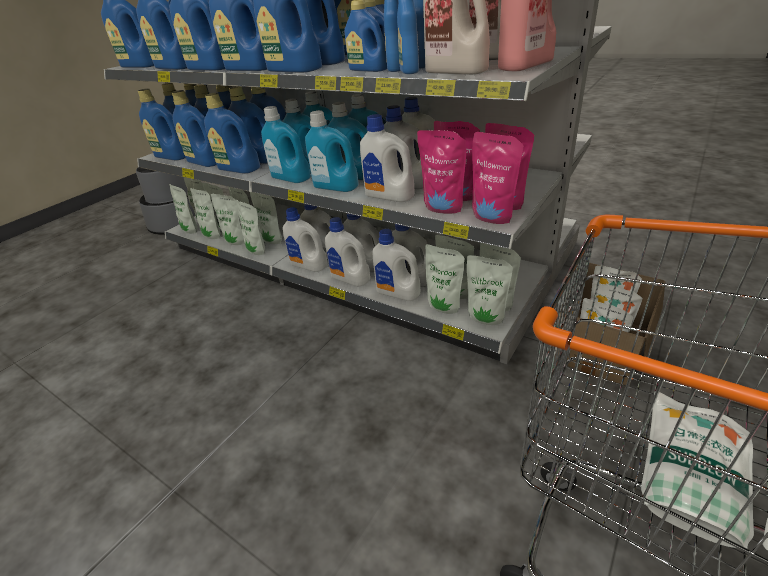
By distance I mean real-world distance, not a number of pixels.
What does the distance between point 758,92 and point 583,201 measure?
123.85 inches

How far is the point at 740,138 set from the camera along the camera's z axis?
11.102ft

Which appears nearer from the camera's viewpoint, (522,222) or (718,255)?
(522,222)

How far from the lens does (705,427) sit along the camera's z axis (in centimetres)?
81.1

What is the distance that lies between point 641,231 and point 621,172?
85.4 cm

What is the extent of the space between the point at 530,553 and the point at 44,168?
3817 mm

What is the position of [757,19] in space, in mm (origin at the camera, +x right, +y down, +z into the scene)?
(4464, -3209, 5274)

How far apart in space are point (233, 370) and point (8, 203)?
98.59 inches

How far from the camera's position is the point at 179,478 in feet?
4.744

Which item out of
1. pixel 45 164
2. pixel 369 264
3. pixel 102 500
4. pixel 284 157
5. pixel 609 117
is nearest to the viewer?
pixel 102 500

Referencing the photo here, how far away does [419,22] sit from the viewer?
52.71 inches

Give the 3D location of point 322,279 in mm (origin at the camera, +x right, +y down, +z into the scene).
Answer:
(-289, -40, 2071)

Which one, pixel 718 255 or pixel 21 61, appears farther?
pixel 21 61

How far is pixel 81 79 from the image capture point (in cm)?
322.7

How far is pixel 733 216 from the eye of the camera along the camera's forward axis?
2.464 m

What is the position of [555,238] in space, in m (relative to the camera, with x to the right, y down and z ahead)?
(0.741, -0.214, 1.907)

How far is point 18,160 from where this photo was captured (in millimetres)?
3042

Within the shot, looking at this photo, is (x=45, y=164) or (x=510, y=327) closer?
(x=510, y=327)

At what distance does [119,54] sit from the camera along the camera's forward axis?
6.833 ft

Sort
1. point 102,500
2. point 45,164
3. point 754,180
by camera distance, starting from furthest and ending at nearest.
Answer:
point 45,164, point 754,180, point 102,500

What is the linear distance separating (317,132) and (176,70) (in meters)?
0.755

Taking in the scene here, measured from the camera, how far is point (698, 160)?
3.123m

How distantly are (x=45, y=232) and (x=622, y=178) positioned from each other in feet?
13.266
